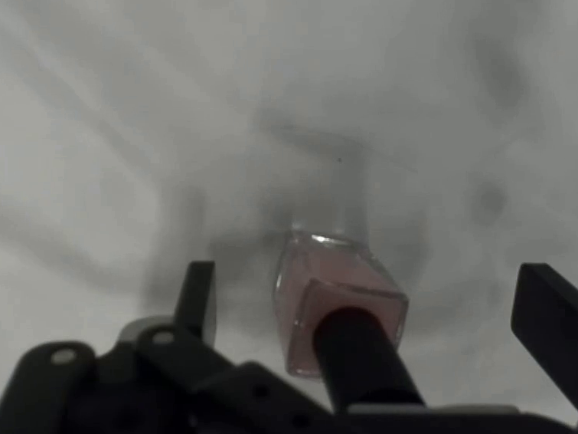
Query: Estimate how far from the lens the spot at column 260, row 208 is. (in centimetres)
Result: Somewhere near 17.5 centimetres.
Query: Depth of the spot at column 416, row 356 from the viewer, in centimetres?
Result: The camera is 19.6 centimetres from the spot at column 416, row 356.
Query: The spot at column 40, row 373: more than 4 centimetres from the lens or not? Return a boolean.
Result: True
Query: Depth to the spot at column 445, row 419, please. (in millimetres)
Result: Its depth is about 97 millimetres.
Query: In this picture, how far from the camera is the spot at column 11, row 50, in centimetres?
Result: Close to 15.5 centimetres.
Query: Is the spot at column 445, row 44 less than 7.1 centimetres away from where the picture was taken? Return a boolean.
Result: False
